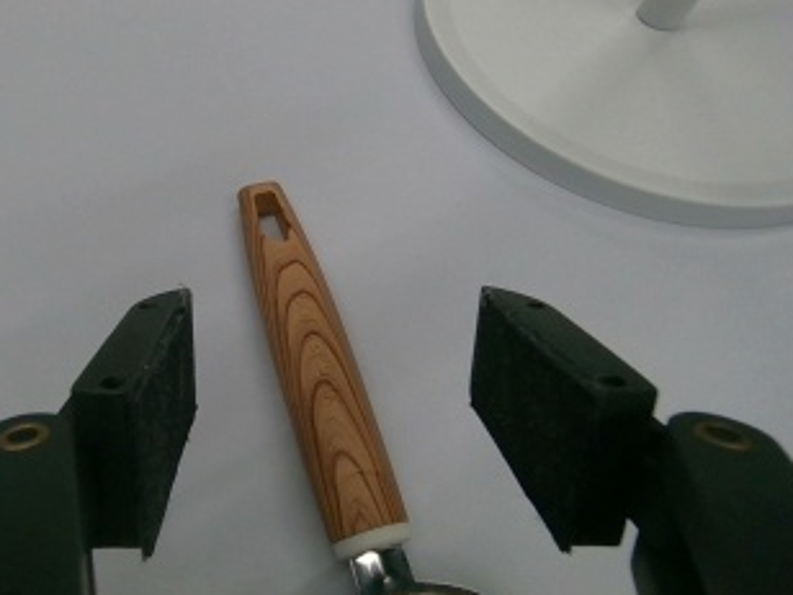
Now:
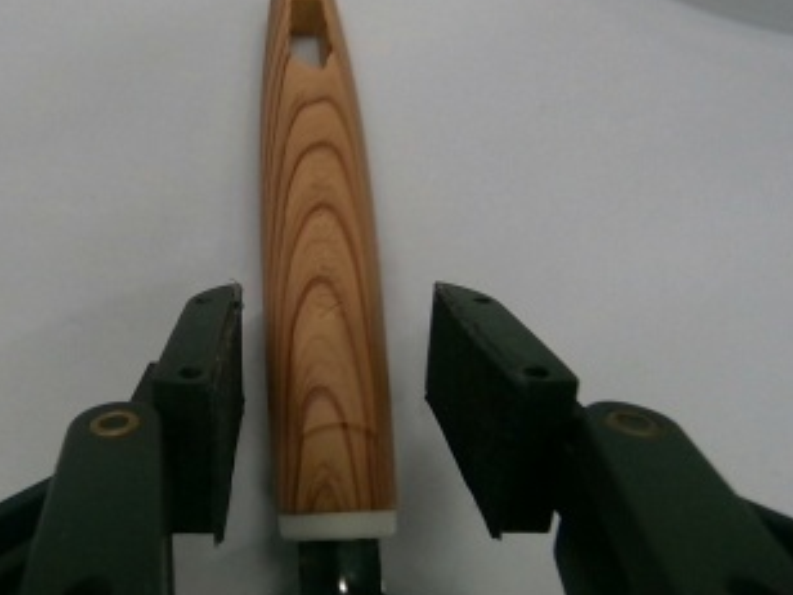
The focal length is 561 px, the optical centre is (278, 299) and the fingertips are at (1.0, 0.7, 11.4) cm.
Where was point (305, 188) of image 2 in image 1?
[296, 323]
